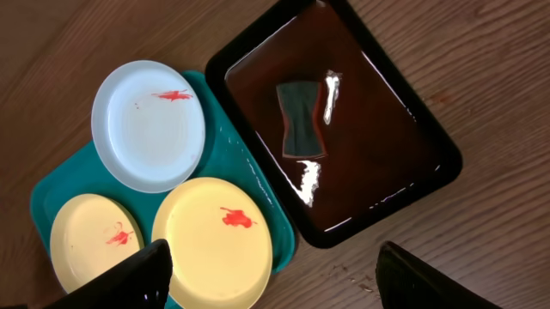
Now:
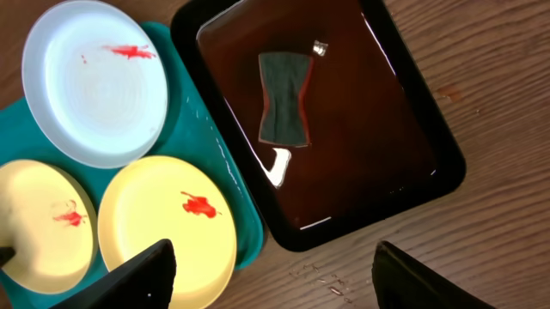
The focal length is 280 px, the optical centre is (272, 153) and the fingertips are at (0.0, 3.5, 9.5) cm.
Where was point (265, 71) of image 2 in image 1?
[282, 99]
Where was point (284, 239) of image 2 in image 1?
[312, 242]
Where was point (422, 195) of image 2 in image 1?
[429, 188]
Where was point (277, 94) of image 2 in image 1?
[294, 116]
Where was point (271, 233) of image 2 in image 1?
[303, 237]
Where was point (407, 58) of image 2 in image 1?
[398, 75]
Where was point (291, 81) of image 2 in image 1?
[305, 104]
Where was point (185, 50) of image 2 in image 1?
[217, 89]
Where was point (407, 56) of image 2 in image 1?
[398, 73]
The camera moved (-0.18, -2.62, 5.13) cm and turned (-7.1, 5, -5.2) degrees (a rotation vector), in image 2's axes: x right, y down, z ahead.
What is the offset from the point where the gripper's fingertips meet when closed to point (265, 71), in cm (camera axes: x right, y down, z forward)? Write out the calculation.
Same point in image 1: (282, 99)
Lens distortion: small
Without the rotation = (282, 99) rotated by (7.1, -5, 5.2) degrees = (264, 62)
Disparity in y = 62 − 71 = -9 px, too small to triangulate
Depth by eye ≈ 27.5 cm
Right of the camera = (x − centre x) × depth ÷ focal length = (265 − 272) × 27.5 ÷ 280 = -0.7 cm
Down from the camera = (y − centre y) × depth ÷ focal length = (71 − 153) × 27.5 ÷ 280 = -8.1 cm
From the fingertips = (right, down, depth) − fingertips = (-0.7, -8.1, 27.5) − (0.0, 3.5, 9.5) = (-0.7, -11.6, 18.0) cm
Would the fingertips close on that exact spot? no
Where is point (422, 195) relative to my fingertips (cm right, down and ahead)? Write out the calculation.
Same point in image 1: (429, 188)
Lens distortion: small
Without the rotation = (429, 188) rotated by (7.1, -5, 5.2) degrees = (395, 165)
Disparity in y = 165 − 195 = -30 px
Pixels from centre = 165 − 153 = 12 px
Depth = (focal length × move down − pixels from centre × move ahead) ÷ disparity = (280 × (-2.62) − 12 × 5.13) ÷ (-30) = (-733.6 − 61.56) ÷ (-30) = -795.16 ÷ (-30) = 26.5 cm
Right of the camera = (x − centre x) × depth ÷ focal length = (422 − 272) × 26.5 ÷ 280 = 14.2 cm
Down from the camera = (y − centre y) × depth ÷ focal length = (195 − 153) × 26.5 ÷ 280 = 4.0 cm
From the fingertips = (right, down, depth) − fingertips = (14.2, 4.0, 26.5) − (0.0, 3.5, 9.5) = (14.2, 0.5, 17.0) cm
Would the fingertips close on that exact spot? no
